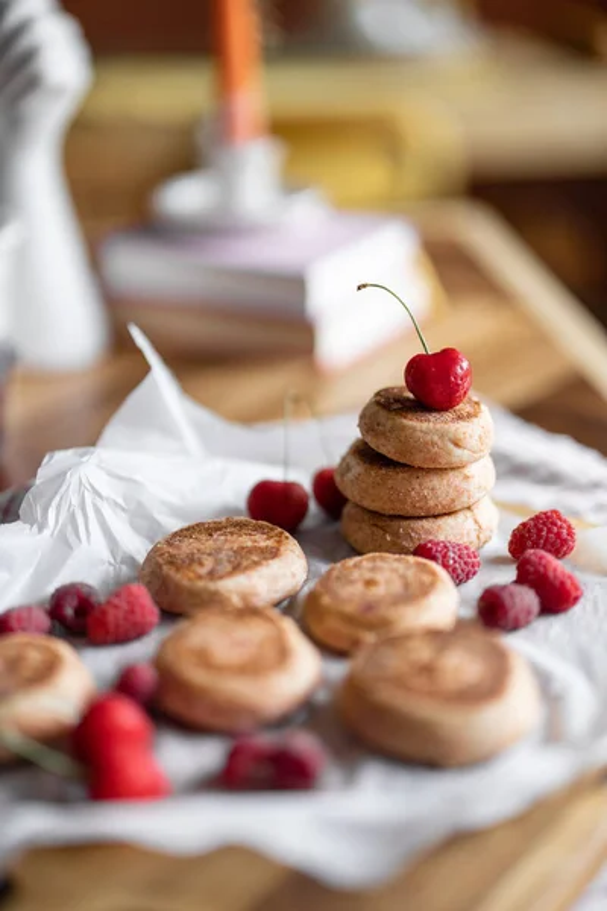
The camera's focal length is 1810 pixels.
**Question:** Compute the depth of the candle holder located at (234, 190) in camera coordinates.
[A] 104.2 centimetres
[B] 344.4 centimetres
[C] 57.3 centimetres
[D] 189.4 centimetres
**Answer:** [A]

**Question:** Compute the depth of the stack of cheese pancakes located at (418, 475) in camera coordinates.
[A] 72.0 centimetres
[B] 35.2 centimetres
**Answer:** [A]

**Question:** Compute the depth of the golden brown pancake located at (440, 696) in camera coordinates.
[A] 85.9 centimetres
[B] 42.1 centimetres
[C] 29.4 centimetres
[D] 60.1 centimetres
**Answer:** [D]

